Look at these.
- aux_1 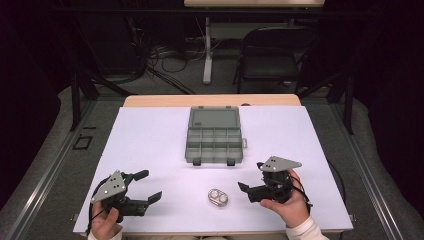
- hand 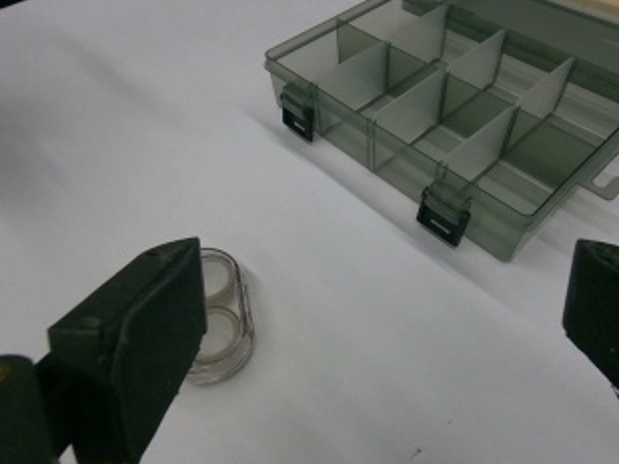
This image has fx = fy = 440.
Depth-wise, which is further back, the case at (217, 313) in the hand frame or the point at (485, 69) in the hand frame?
The point at (485, 69) in the hand frame
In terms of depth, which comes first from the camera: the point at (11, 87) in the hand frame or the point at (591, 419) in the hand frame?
The point at (591, 419) in the hand frame
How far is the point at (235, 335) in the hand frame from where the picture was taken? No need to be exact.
19 cm
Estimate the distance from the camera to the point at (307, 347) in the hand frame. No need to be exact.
20 cm
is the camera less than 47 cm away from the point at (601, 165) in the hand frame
Yes
